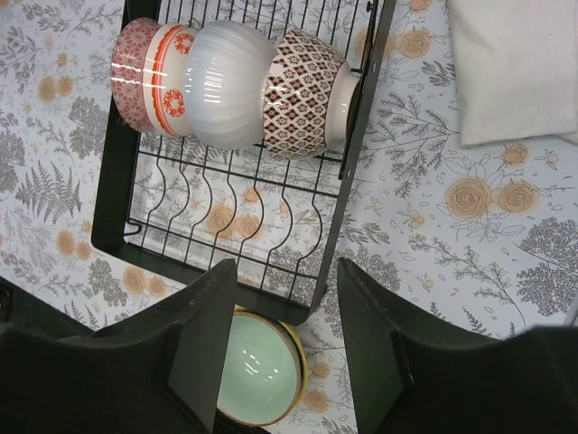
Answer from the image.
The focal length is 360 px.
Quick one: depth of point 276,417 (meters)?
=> 0.354 m
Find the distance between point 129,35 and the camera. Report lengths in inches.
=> 13.2 in
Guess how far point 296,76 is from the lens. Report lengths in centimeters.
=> 27.3 cm
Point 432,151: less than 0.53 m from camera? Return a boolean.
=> True
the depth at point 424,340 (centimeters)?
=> 6.6 cm
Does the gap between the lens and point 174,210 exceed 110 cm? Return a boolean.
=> False
